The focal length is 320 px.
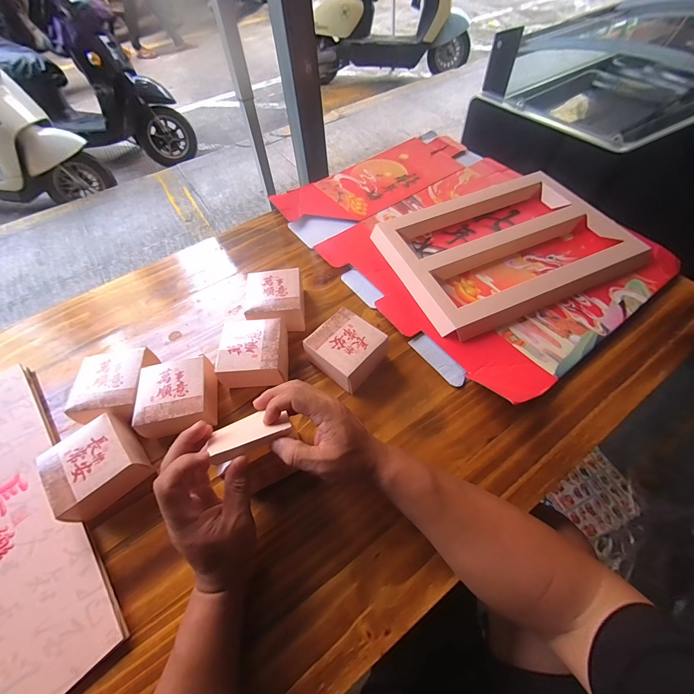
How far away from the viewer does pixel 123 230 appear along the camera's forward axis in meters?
2.006

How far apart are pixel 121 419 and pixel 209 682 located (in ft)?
0.959

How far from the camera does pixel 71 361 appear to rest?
510mm

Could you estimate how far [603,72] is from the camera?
1.523 metres

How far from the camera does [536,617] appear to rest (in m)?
0.278

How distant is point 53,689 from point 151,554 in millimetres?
122

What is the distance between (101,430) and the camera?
38.5cm

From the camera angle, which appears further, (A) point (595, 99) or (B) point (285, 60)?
(A) point (595, 99)

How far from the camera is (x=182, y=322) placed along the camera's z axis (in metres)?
0.541

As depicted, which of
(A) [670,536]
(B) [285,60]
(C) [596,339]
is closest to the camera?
(C) [596,339]

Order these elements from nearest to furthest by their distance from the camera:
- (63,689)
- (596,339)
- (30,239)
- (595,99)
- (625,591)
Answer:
(625,591) → (63,689) → (596,339) → (595,99) → (30,239)

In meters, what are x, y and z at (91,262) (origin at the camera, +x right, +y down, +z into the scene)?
(-1.503, -0.495, 1.854)

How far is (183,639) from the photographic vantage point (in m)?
0.268

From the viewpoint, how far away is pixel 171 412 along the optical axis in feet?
1.292

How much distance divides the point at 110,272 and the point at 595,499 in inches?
97.39

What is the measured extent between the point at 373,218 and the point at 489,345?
1.158ft

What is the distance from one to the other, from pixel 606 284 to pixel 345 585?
0.601 m

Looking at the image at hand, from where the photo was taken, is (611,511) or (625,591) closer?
(625,591)

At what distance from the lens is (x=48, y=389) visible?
489mm

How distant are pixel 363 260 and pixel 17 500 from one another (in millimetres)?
595

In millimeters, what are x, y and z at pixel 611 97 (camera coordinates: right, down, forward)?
(1299, -1227, 1552)

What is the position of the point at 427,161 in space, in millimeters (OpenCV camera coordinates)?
(195, -447, 762)

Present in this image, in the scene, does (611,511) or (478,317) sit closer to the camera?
(478,317)
